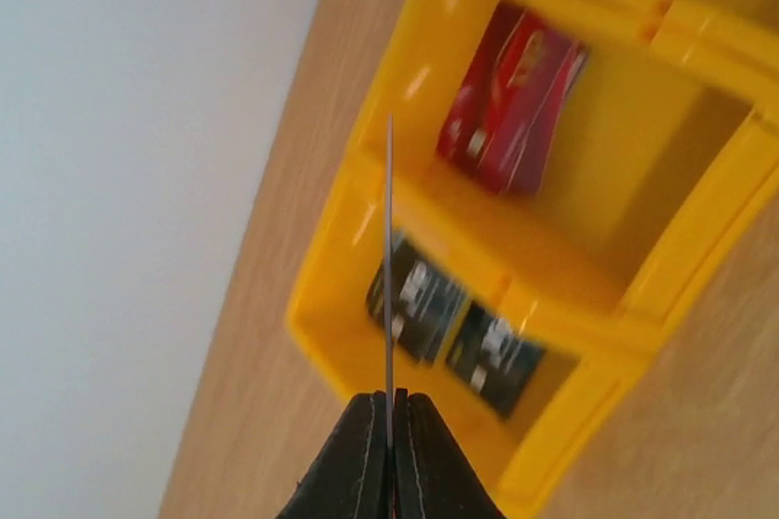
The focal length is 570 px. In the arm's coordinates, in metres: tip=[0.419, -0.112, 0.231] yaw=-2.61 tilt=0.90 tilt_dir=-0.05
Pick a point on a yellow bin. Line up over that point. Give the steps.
Yellow bin: pixel (715, 80)
Going straight down, the gripper lands at: (757, 298)
Offset right in the image ≈ 0.003 m
Offset up in the image ≈ 0.083 m
Image right, in the arm's axes = (cos(yaw), sin(yaw)) = (cos(-2.61), sin(-2.61)) = (-0.862, -0.507)
Image up, in the arm's axes = (-sin(yaw), cos(yaw)) = (0.507, -0.862)
Move = offset right * image right + offset up * image up = 0.003 * (-0.862, -0.507) + 0.083 * (0.507, -0.862) = (0.039, -0.073) m
Target = tip + move = (0.419, -0.112) + (0.039, -0.073) = (0.458, -0.185) m
Distance to move = sqrt(0.039^2 + (-0.073)^2) = 0.083 m
Already lined up (within 0.02 m)? 0.083 >= 0.02, so no
